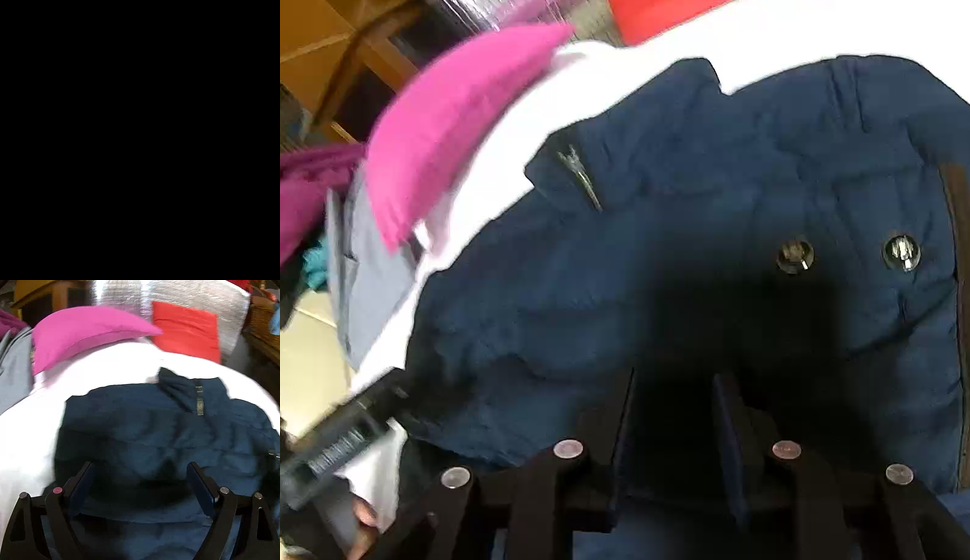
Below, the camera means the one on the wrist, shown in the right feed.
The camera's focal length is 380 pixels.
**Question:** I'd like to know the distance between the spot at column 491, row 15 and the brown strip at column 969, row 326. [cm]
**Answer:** That's roughly 102.8 centimetres.

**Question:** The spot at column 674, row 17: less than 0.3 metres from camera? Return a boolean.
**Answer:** false

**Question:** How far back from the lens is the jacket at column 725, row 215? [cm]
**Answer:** I'd estimate 15.2 centimetres.

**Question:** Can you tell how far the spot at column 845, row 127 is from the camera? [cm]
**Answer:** Estimated at 15.7 centimetres.

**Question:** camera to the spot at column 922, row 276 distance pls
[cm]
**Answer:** Its depth is about 9.4 centimetres.

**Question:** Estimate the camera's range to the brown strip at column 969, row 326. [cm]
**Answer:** 7.8 centimetres.

